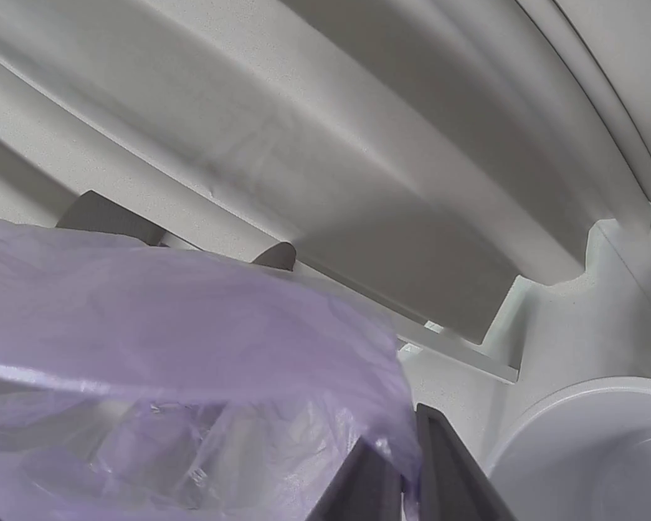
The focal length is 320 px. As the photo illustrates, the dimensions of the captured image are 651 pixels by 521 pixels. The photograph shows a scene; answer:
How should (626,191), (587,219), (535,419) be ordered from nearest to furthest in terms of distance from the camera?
1. (535,419)
2. (626,191)
3. (587,219)

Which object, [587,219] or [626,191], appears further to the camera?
[587,219]

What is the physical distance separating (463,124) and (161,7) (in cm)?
39.8

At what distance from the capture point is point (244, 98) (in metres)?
0.38

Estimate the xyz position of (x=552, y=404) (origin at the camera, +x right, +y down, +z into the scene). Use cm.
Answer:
(16.7, 11.5, 19.4)

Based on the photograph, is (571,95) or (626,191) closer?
(571,95)

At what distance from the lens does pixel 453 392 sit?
58.1cm

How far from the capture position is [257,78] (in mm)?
378

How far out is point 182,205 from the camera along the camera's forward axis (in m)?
0.55

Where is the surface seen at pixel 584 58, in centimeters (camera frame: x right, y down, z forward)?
(24.8, -20.5, 21.5)

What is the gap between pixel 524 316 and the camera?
50.7 centimetres

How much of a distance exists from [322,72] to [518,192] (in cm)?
27.5

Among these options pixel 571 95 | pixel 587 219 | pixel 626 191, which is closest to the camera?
pixel 571 95

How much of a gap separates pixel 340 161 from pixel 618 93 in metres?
0.36

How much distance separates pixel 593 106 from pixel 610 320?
1.032 ft

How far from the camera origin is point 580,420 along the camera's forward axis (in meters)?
0.20

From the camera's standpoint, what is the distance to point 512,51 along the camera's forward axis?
233 millimetres

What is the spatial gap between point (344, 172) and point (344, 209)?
0.05m

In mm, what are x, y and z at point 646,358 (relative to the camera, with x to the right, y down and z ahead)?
(413, 142, 280)

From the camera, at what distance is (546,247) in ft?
1.27

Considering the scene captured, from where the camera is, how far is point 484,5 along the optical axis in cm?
21.0

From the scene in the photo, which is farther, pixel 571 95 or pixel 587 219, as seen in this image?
pixel 587 219

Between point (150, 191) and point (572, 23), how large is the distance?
2.092ft
